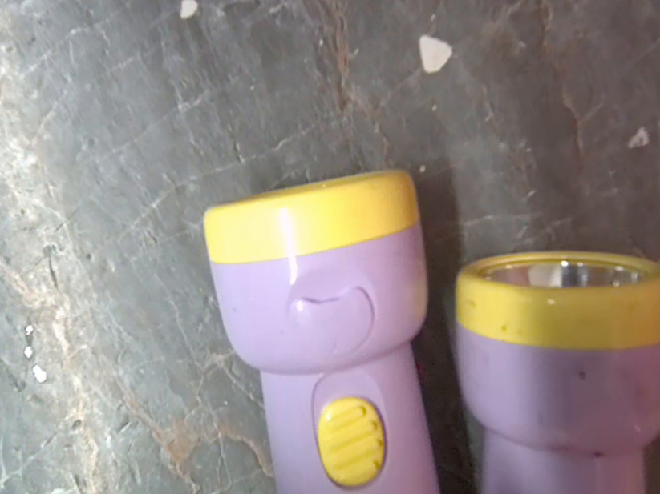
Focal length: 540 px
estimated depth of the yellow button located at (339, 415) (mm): 105
